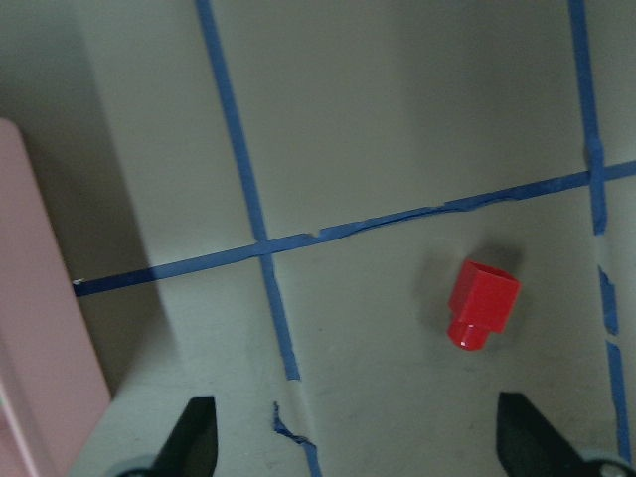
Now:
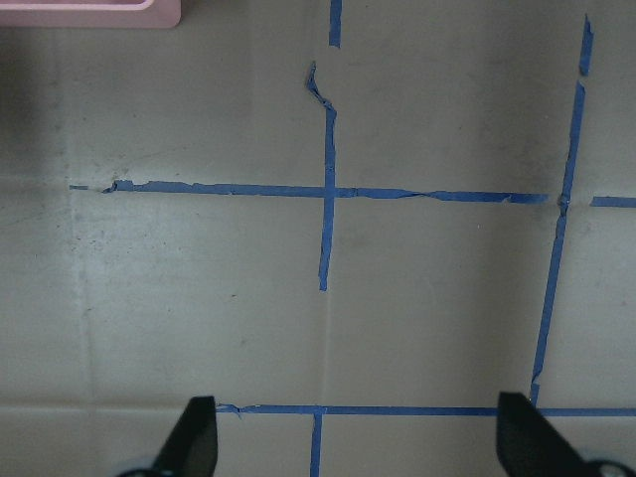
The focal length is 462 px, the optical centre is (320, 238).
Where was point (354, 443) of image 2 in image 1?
out of view
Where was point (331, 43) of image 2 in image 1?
[289, 377]
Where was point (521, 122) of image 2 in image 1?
[547, 404]
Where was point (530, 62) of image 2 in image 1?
[540, 337]
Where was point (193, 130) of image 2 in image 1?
out of view
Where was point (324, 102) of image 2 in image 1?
[298, 440]
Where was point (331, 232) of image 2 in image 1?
out of view
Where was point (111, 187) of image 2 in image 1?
out of view
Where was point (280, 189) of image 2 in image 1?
out of view
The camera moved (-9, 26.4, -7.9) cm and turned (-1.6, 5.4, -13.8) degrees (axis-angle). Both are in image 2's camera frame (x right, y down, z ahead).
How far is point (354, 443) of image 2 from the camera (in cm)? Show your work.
In image 1: out of view, so can't triangulate
Estimated depth ≈ 52.1 cm
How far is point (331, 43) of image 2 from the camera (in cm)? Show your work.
In image 1: (289, 377)
Lens distortion: small
Corrected for the turn = (289, 377) rotated by (1.6, -5.4, 13.8) degrees = (215, 348)
Disparity in y = 348 - 43 = 305 px
Pixels from centre = 348 - 238 = 110 px
Depth = (focal length * move down - pixels from centre * move ahead) / disparity = (462 * 26.4 - 110 * (-7.9)) / 305 = (12196.8 - (-869)) / 305 = 13065.8 / 305 = 42.8 cm
